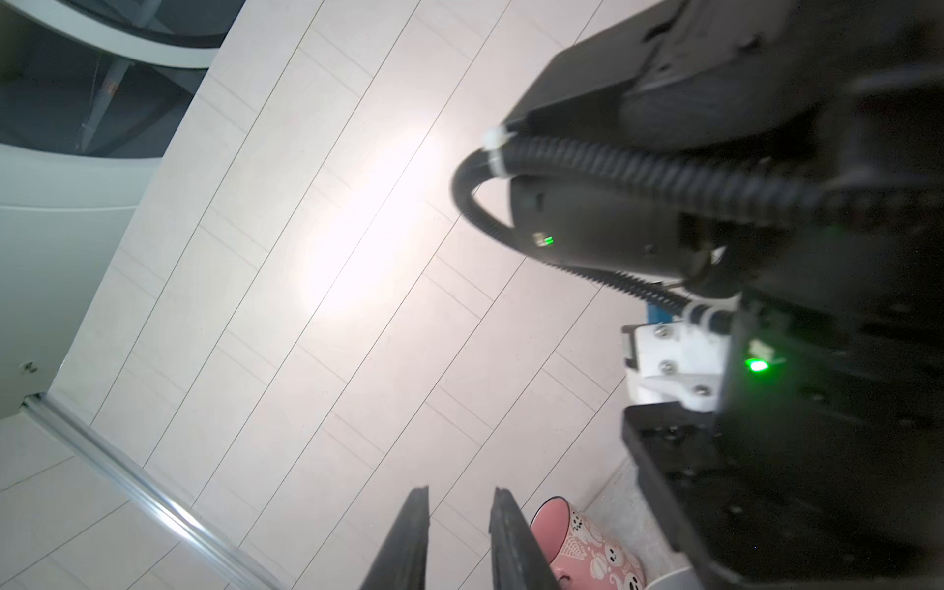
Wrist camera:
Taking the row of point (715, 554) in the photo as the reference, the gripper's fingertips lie above it.
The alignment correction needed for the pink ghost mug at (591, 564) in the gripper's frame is 15.0 centimeters right and 31.8 centimeters down.
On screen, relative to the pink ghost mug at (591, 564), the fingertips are higher.
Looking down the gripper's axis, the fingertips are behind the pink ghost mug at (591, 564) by 14.7 centimeters.
